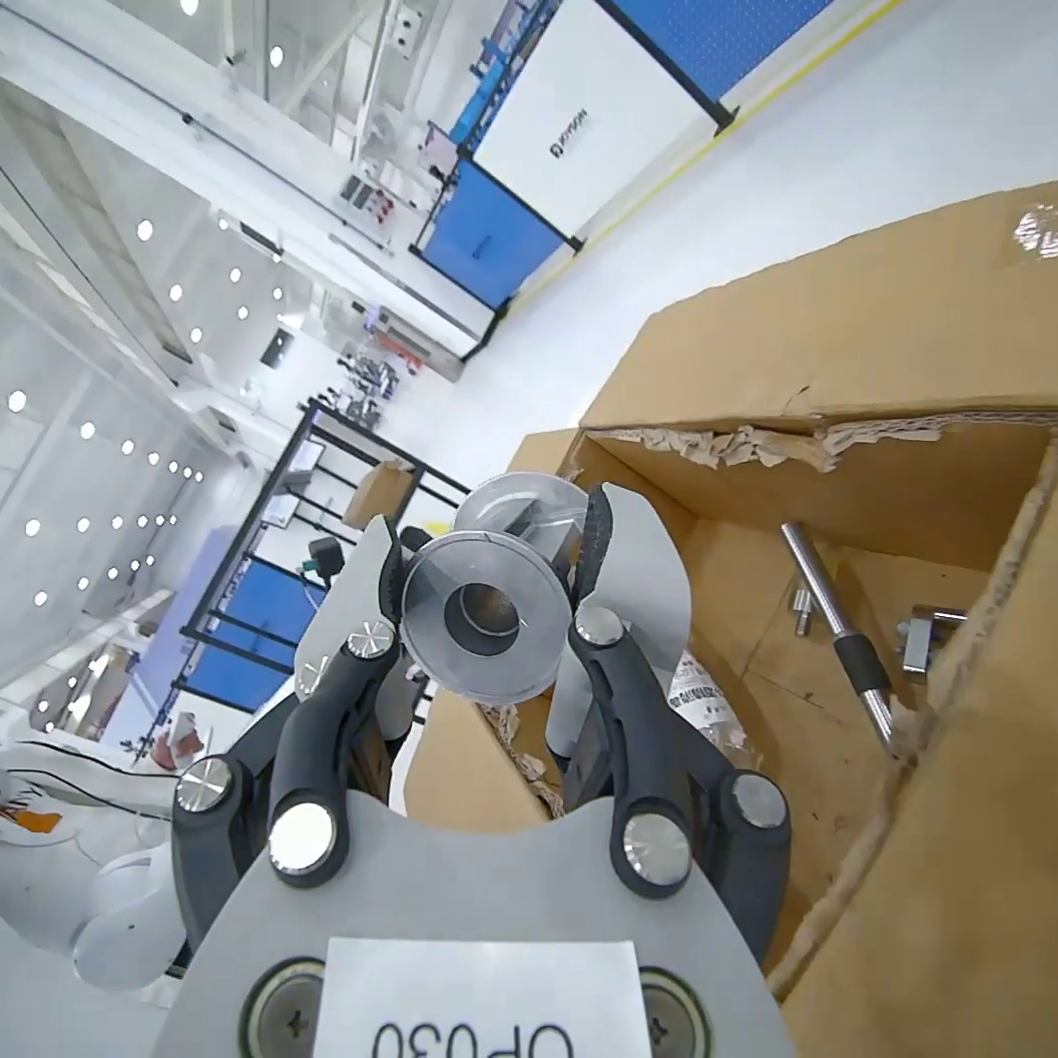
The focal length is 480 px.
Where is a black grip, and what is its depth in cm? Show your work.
Position in the image: (859, 659)
Endpoints: (847, 633), (874, 690)
Size in the image = √((874 − 847)² + (690 − 633)²) = 63 px
True size ≈ 3.4 cm
Distance from the camera = focal length × true size ÷ size in the image = 480 × 3.4 ÷ 63 = 25.9 cm
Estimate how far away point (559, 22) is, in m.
2.353
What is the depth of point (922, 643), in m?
0.257
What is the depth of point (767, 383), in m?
0.247
